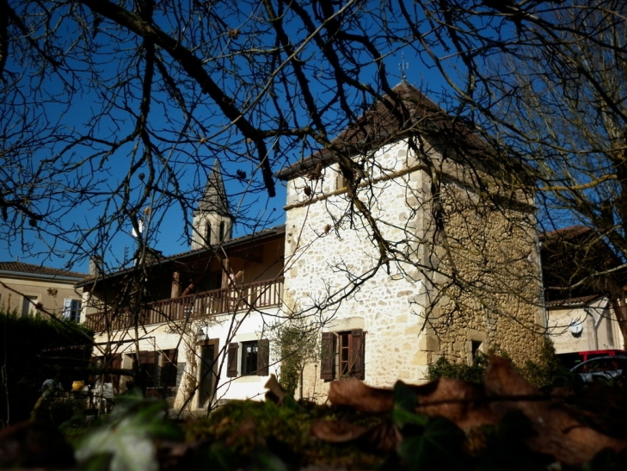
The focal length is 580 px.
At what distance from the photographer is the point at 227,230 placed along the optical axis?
9.20ft

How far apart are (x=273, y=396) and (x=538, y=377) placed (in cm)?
1568

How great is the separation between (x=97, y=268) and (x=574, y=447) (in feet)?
9.53

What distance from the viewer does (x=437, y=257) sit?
388cm

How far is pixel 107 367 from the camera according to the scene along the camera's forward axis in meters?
2.11

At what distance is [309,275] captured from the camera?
53.0 ft

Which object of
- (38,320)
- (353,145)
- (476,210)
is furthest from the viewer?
(38,320)

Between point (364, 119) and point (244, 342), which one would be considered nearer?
point (364, 119)

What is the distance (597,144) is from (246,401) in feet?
37.6

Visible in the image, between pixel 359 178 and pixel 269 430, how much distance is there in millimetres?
2961

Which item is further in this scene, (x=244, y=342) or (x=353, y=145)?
(x=244, y=342)

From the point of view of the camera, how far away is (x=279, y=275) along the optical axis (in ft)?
7.72

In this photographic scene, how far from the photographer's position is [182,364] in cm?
1883

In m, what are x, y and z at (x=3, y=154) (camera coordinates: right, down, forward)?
(-2.30, -0.60, 4.29)

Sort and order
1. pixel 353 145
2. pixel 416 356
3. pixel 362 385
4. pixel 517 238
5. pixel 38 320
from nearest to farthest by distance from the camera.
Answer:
pixel 362 385 < pixel 353 145 < pixel 416 356 < pixel 517 238 < pixel 38 320

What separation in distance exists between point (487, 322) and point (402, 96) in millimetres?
11380

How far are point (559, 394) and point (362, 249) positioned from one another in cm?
1364

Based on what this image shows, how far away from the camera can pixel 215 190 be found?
416 centimetres

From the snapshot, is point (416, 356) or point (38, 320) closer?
point (416, 356)

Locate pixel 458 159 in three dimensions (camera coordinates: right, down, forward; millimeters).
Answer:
(981, -511, 3898)

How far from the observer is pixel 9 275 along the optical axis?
27480 mm

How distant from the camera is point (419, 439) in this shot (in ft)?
2.23

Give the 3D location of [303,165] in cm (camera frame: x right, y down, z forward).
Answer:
(-7, -48, 400)
